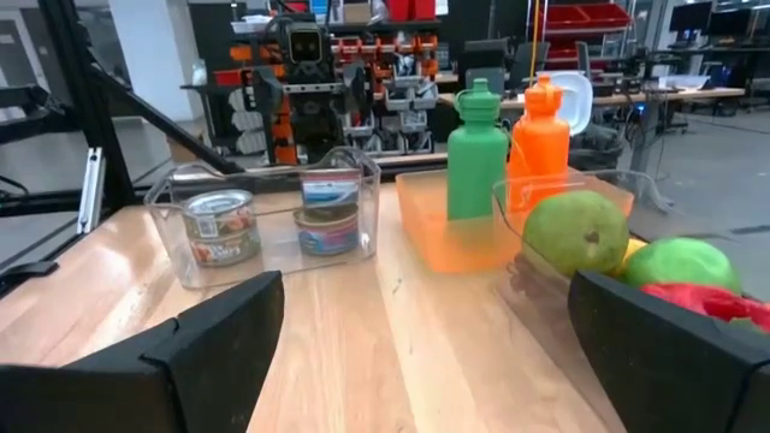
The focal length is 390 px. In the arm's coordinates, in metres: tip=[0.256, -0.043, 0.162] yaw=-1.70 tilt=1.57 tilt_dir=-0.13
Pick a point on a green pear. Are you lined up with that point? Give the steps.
Green pear: pixel (575, 232)
Going straight down, the gripper lands: below the picture
Error right in the picture ~ 0.133 m
Error up in the picture ~ 0.182 m
Picture right, in the arm's axes = (cos(yaw), sin(yaw)) = (cos(-1.70), sin(-1.70)) = (-0.129, -0.992)
Picture up, in the arm's axes = (-sin(yaw), cos(yaw)) = (0.992, -0.129)
Move = error right * picture right + error up * picture up = 0.133 * (-0.129, -0.992) + 0.182 * (0.992, -0.129) = (0.163, -0.155) m
Goal = tip + move = (0.256, -0.043) + (0.163, -0.155) = (0.419, -0.198) m
Length of the move = sqrt(0.163**2 + (-0.155)**2) = 0.225 m
Lined up (within 0.02 m)? 0.225 >= 0.02, so no
